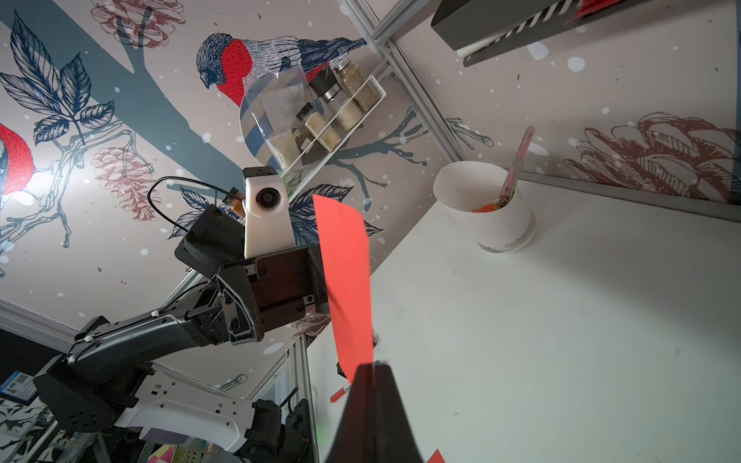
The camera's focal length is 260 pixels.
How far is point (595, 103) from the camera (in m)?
0.410
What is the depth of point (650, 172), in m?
0.412
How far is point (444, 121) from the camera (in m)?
0.775
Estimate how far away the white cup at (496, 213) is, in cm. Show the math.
Physical size ≈ 19.9 cm
Edges: (452, 162), (524, 245)
Apparent size = sqrt((524 - 452)^2 + (245 - 162)^2) = 110 px
Depth = focal length * physical size / apparent size = 260 * 19.9 / 110 = 47.0 cm
